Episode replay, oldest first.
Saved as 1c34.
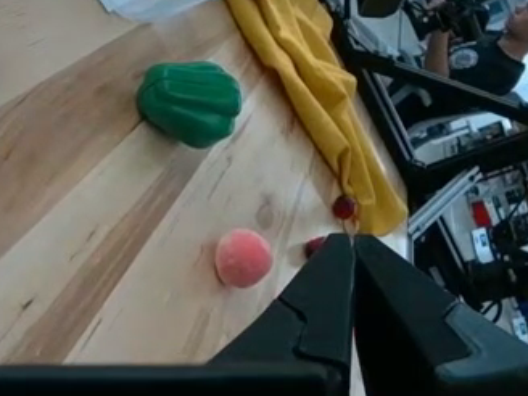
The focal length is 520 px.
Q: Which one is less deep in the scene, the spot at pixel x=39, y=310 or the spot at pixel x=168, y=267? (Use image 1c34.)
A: spot at pixel x=39, y=310
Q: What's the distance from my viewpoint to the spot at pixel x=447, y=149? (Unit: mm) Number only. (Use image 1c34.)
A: 804
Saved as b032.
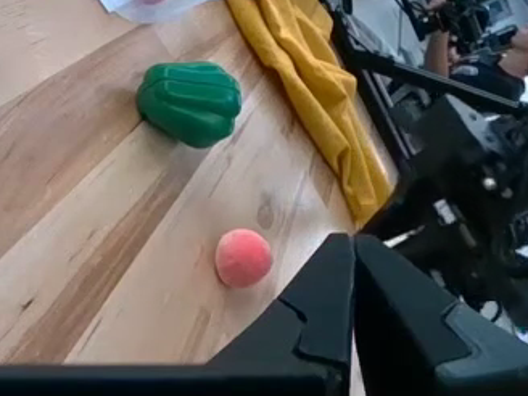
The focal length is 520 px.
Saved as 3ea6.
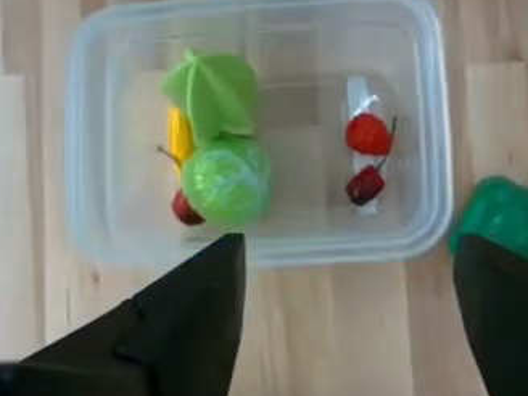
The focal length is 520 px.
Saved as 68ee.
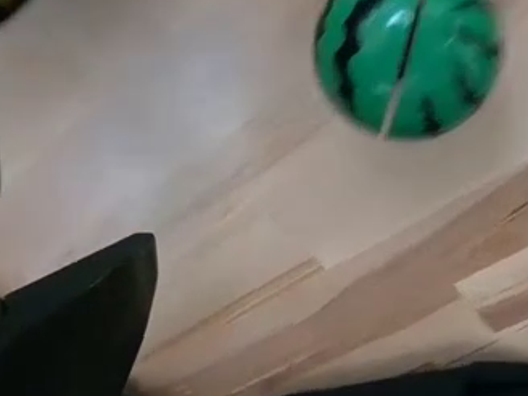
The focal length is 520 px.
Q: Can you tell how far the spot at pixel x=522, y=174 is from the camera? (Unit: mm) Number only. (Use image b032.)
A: 313
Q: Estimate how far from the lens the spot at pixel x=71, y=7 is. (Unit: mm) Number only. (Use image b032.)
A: 271
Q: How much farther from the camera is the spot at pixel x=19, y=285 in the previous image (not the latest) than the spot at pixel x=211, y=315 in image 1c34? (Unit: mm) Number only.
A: 47
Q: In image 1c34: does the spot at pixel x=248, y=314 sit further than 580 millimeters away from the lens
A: No
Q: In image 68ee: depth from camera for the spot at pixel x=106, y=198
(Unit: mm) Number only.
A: 252
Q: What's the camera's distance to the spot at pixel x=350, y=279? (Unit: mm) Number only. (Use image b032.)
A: 82
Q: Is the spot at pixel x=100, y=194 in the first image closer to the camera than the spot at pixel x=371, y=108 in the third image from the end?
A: Yes
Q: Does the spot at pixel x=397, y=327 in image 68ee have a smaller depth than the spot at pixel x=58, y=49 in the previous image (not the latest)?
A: Yes
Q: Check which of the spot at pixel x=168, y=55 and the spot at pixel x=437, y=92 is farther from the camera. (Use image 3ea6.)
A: spot at pixel x=168, y=55
